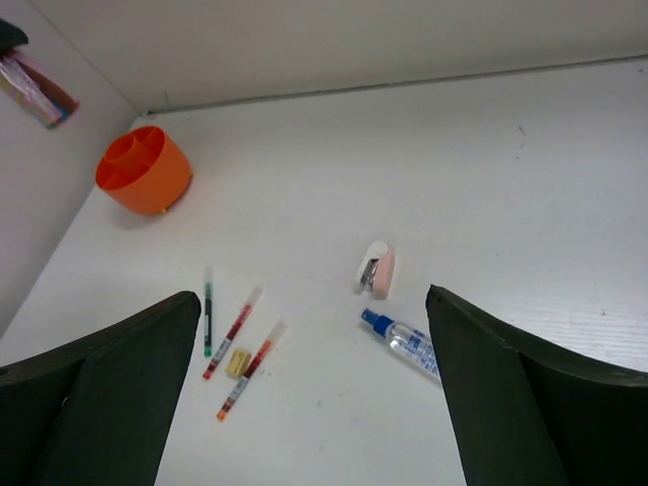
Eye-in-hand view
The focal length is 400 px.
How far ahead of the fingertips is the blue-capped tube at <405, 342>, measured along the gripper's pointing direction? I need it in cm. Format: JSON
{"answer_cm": 12.4}
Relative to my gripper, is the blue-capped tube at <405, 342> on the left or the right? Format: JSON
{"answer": "right"}
